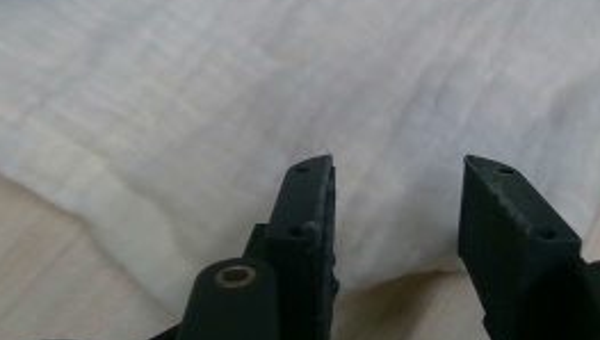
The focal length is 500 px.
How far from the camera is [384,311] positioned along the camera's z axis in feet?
0.392

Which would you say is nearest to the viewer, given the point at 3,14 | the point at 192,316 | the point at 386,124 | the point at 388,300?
the point at 192,316

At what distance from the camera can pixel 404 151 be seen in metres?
0.137

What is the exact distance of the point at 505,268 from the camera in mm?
77

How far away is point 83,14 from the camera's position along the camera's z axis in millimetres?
161

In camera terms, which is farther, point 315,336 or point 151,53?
point 151,53

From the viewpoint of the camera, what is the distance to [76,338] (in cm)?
12.1

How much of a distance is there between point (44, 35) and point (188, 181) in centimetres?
6.8

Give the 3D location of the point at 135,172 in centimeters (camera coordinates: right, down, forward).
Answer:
(-4.3, 0.1, 13.8)

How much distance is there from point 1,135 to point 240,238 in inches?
2.88

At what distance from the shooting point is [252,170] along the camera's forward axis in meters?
0.137

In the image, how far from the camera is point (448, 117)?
141 mm

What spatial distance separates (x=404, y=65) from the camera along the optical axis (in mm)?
149

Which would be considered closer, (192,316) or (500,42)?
(192,316)

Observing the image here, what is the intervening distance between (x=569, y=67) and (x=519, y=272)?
102mm

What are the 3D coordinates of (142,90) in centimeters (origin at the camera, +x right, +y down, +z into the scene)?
(-4.5, -2.3, 14.9)

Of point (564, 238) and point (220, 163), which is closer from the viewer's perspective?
point (564, 238)

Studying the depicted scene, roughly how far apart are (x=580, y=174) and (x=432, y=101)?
1.84 inches

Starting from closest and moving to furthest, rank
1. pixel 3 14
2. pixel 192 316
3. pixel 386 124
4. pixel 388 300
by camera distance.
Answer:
pixel 192 316 → pixel 388 300 → pixel 386 124 → pixel 3 14

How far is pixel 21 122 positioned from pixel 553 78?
155mm

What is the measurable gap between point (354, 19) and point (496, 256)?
9.9 centimetres

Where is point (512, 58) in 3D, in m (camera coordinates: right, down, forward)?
(0.067, -0.035, 0.148)

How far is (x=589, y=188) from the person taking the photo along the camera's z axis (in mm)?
130
